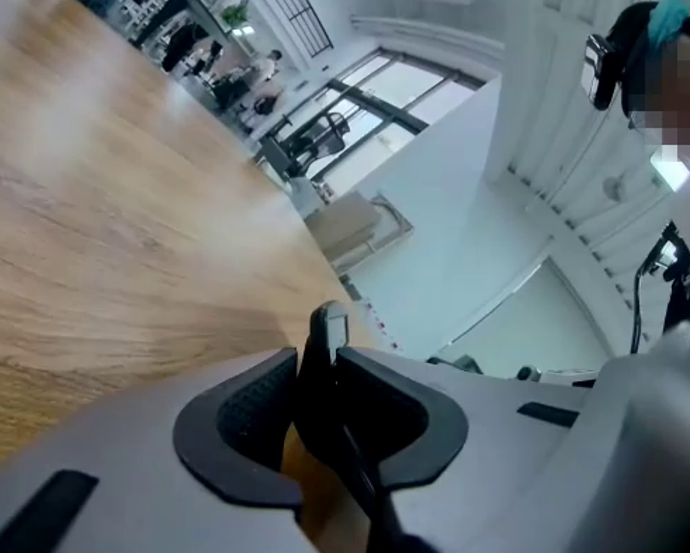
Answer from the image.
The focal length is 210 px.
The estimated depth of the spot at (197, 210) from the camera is 0.182 meters.
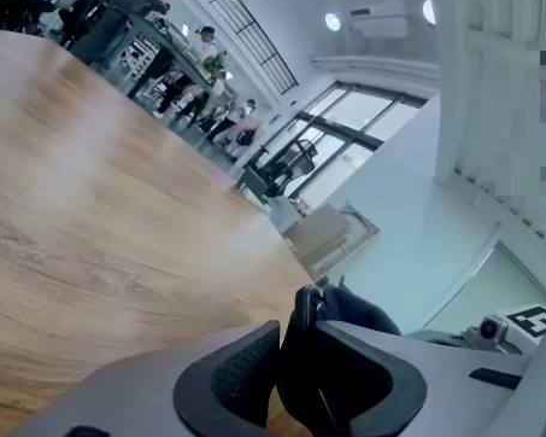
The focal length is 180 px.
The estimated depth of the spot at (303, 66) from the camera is 5.076 meters.
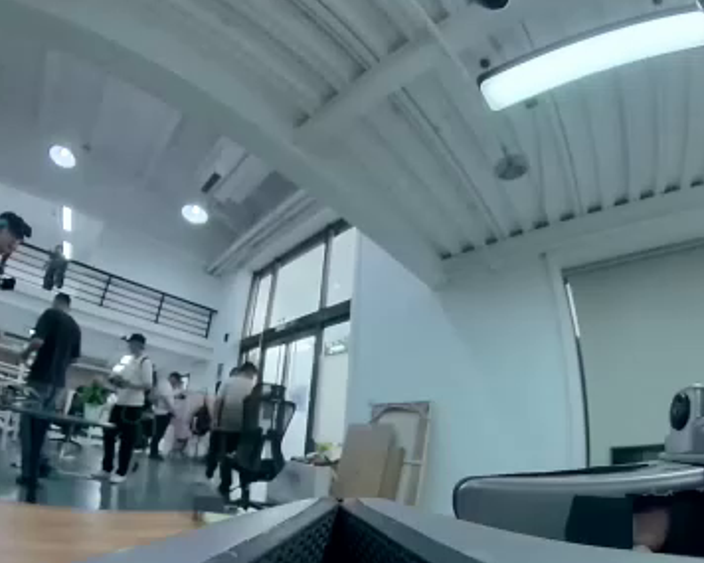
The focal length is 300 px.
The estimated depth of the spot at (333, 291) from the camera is 4.787 meters.
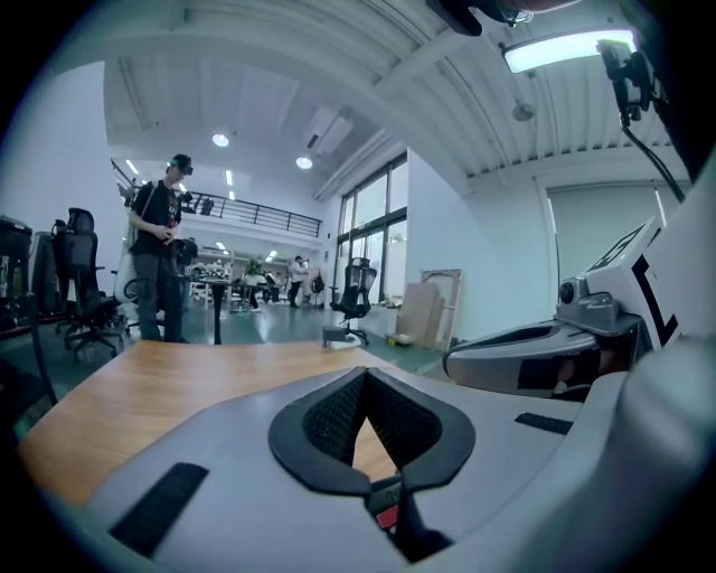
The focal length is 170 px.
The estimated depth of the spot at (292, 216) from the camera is 5.746 meters.
